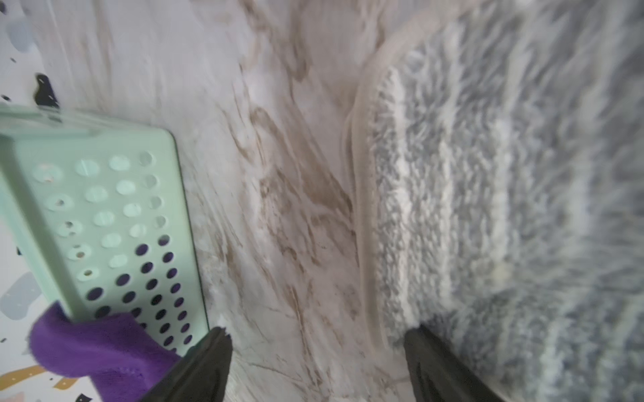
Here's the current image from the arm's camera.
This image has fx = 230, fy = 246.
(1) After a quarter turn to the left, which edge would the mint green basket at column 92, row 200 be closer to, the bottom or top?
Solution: bottom
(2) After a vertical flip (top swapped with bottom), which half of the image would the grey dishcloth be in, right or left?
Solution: right
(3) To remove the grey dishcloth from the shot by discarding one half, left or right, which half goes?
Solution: right
